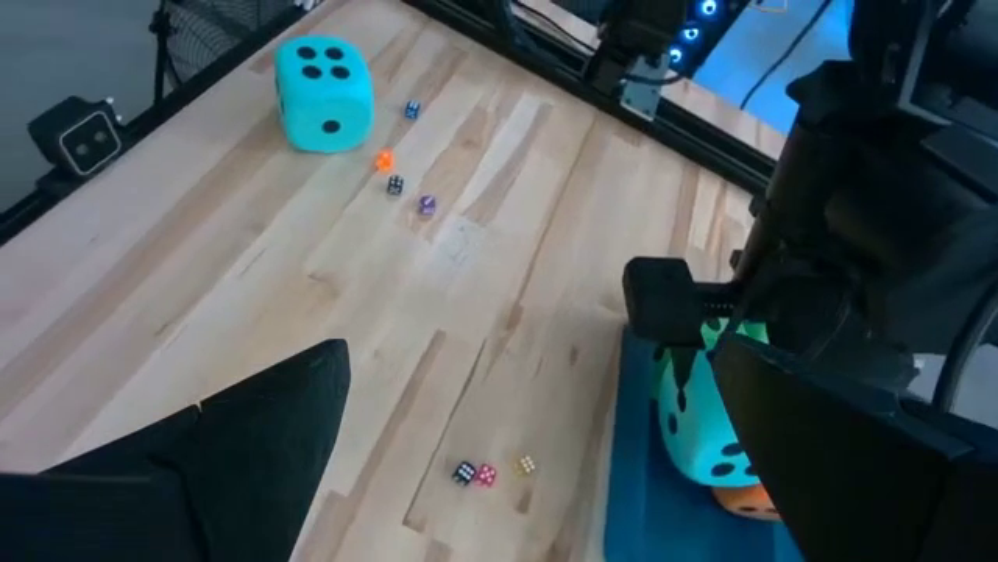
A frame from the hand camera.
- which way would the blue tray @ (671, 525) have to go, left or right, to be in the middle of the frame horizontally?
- Left
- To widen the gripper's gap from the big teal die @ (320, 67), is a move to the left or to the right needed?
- Right
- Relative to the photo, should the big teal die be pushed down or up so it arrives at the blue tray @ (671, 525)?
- Down
